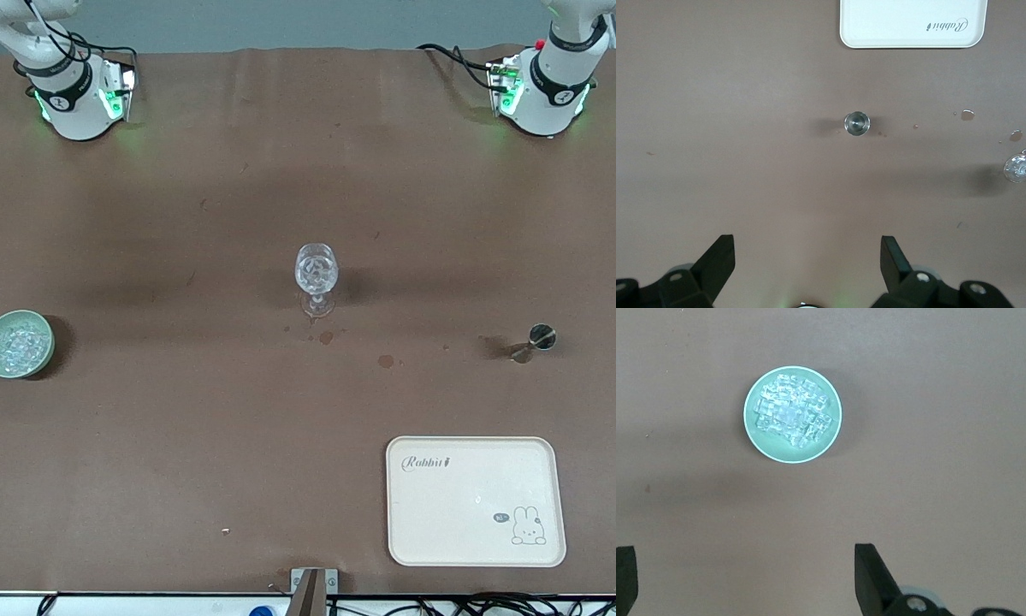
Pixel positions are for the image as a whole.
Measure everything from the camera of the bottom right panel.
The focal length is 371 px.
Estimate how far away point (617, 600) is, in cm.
12.9
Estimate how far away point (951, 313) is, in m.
0.528
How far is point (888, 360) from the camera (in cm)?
54.2
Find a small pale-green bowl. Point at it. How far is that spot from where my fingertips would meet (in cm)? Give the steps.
Where the fingertips would meet: pixel (745, 551), depth ≈ 16.4 cm
Small pale-green bowl: pixel (750, 416), depth ≈ 53.3 cm
Forward = object depth - fingertip depth = 53.3 - 16.4 = 36.9 cm
Right of the fingertips ≈ -1.8 cm
Down from the fingertips ≈ -6.0 cm
Total distance = sqrt(forward^2 + right^2 + down^2) = sqrt(36.9^2 + (-1.8)^2 + (-6.0)^2) = 37.4 cm
